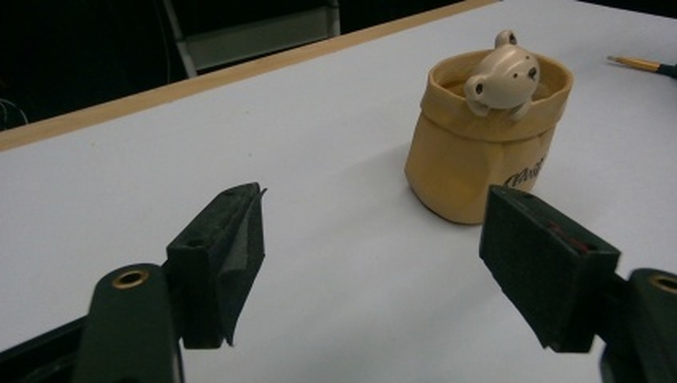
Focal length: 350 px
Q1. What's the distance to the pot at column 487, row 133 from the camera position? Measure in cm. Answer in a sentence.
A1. Its depth is about 17.0 centimetres.

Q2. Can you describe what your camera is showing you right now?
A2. I see a white tabletop with a tan, sack-shaped pot on it, and a small pale animal figure peeks over the pot's rim. My two dark gripper fingers are open in the foreground. A slim pointed object lies near the right edge, and the area beyond the table is dark.

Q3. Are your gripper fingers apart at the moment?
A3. Yes, they're apart.

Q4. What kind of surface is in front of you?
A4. It's a white tabletop with a light wood-coloured edge.

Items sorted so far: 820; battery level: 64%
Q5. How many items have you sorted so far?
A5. I have sorted 820 items so far.

